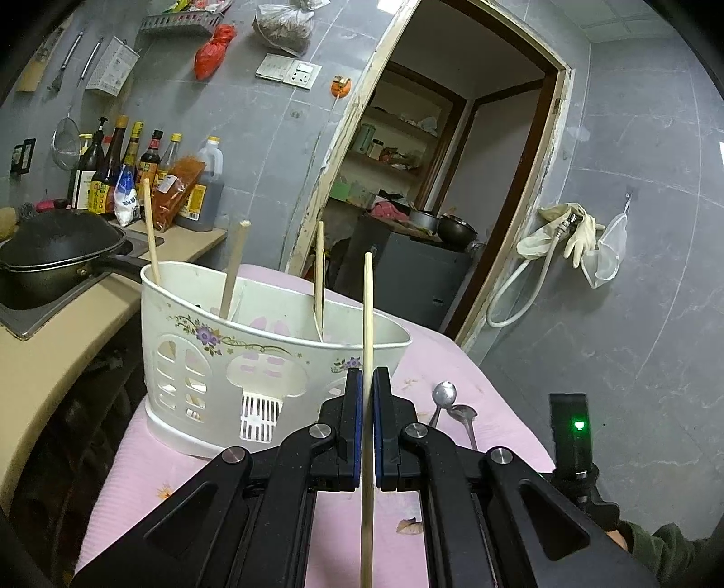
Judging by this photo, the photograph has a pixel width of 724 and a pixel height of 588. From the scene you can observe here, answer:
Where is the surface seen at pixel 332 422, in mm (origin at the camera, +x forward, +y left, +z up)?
(86, 10, -39)

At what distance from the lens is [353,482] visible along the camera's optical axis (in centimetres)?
6.8

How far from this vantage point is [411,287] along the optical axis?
1.34 meters

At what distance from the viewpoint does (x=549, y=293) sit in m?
0.85

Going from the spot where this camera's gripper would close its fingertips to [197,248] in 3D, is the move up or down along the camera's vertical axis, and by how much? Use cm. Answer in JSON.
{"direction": "up", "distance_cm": 16.2}

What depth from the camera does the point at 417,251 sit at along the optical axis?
1.26 metres

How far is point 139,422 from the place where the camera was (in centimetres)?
15.7

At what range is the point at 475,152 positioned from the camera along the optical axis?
155.3 cm

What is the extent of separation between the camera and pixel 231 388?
145 millimetres

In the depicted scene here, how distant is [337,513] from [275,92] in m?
0.88

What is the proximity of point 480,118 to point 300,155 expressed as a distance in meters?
1.63

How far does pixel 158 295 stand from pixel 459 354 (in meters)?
0.53

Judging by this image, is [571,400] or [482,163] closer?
[571,400]

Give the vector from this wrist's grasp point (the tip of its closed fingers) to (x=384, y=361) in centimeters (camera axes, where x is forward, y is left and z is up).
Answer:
(4.5, -1.4, -0.1)

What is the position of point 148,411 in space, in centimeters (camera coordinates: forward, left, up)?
(15.2, 16.3, -8.1)

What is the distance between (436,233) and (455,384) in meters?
1.21

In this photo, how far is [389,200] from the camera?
195.0cm

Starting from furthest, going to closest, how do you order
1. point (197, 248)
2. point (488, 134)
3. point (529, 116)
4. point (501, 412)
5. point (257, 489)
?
point (488, 134) > point (529, 116) > point (197, 248) > point (501, 412) > point (257, 489)

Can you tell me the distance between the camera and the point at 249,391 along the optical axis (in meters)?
0.15

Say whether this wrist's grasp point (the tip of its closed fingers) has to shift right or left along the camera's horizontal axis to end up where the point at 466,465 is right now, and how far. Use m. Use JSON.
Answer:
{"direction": "right", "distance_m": 0.030}

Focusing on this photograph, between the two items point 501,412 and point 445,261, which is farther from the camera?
point 445,261

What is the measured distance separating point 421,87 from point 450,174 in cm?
78.5

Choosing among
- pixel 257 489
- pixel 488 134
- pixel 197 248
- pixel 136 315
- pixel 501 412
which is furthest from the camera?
pixel 488 134

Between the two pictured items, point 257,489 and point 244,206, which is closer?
point 257,489

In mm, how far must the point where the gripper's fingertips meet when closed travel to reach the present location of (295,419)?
67

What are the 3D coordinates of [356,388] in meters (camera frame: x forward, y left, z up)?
(0.105, 0.003, -0.032)

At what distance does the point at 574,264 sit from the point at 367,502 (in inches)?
35.12
